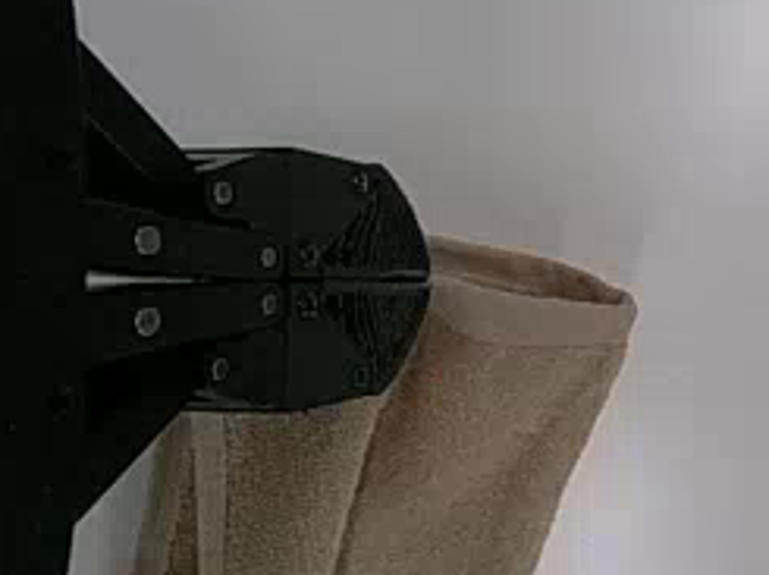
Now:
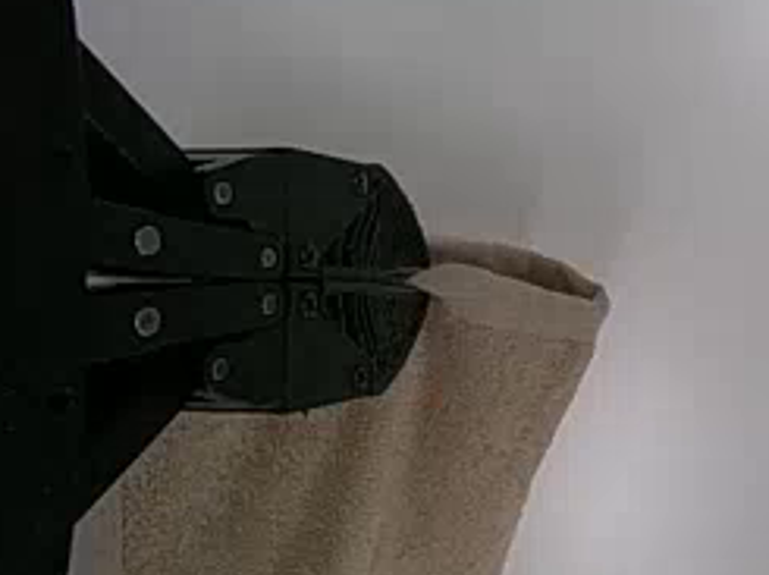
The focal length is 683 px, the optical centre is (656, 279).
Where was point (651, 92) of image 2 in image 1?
[607, 76]
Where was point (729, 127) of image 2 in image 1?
[685, 113]
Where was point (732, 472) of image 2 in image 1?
[716, 483]
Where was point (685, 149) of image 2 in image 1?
[644, 134]
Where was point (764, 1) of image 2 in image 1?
out of view
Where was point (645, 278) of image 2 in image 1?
[612, 266]
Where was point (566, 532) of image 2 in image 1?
[547, 551]
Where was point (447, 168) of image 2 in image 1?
[409, 146]
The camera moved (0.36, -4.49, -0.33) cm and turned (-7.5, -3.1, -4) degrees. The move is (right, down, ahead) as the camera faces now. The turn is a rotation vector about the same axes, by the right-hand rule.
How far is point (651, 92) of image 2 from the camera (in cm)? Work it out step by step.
In image 1: (607, 76)
Lens distortion: small
Corrected for the turn = (607, 76) rotated by (7.5, 3.1, 4) degrees = (661, -27)
Disparity in y = -27 − 92 = -119 px
Pixels from centre = -27 − 279 = -306 px
Depth = (focal length × move down − pixels from centre × move ahead) / disparity = (683 × (-4.49) − (-306) × (-0.33)) / (-119) = (-3066.67 − 100.98) / (-119) = -3167.65 / (-119) = 26.6 cm
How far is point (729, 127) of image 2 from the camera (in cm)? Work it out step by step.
In image 1: (685, 113)
Lens distortion: small
Corrected for the turn = (685, 113) rotated by (7.5, 3.1, 4) degrees = (739, 18)
Disparity in y = 18 − 127 = -109 px
Pixels from centre = 18 − 279 = -261 px
Depth = (focal length × move down − pixels from centre × move ahead) / disparity = (683 × (-4.49) − (-261) × (-0.33)) / (-109) = (-3066.67 − 86.13) / (-109) = -3152.8 / (-109) = 28.9 cm
